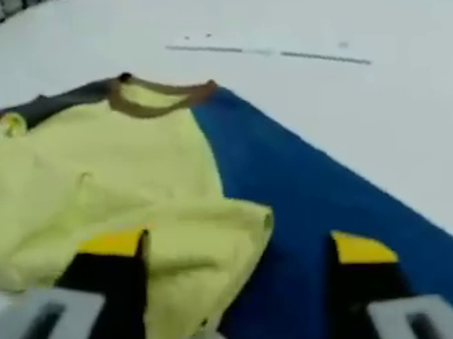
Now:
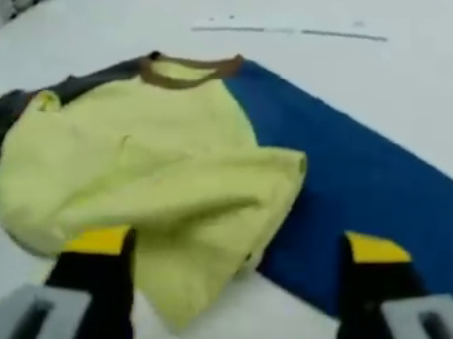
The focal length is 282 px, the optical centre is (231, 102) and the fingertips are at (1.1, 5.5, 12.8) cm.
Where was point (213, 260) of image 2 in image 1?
[168, 323]
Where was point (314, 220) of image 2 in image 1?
[279, 279]
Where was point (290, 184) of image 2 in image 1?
[253, 244]
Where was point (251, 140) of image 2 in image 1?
[216, 185]
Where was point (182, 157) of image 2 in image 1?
[143, 202]
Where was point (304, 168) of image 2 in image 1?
[270, 224]
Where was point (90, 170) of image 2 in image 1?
[48, 209]
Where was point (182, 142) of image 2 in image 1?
[145, 184]
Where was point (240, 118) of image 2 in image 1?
[207, 158]
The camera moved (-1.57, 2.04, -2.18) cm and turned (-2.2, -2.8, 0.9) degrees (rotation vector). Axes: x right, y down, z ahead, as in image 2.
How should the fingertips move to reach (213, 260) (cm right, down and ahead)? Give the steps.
Same point in image 1: (168, 323)
Lens distortion: too large to triangulate
Estimated depth ~ 14.2 cm
Right of the camera ~ -1.0 cm
Down from the camera ~ 9.0 cm
Offset = (right, down, depth) - fingertips = (-1.0, 9.0, 14.2) - (1.1, 5.5, 12.8) = (-2.1, 3.5, 1.4) cm
Between the fingers? no
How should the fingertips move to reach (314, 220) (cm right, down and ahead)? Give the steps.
Same point in image 1: (279, 279)
Lens distortion: too large to triangulate
Estimated depth ~ 15.9 cm
Right of the camera ~ 5.1 cm
Down from the camera ~ 7.4 cm
Offset = (right, down, depth) - fingertips = (5.1, 7.4, 15.9) - (1.1, 5.5, 12.8) = (4.0, 1.9, 3.1) cm
Between the fingers? no
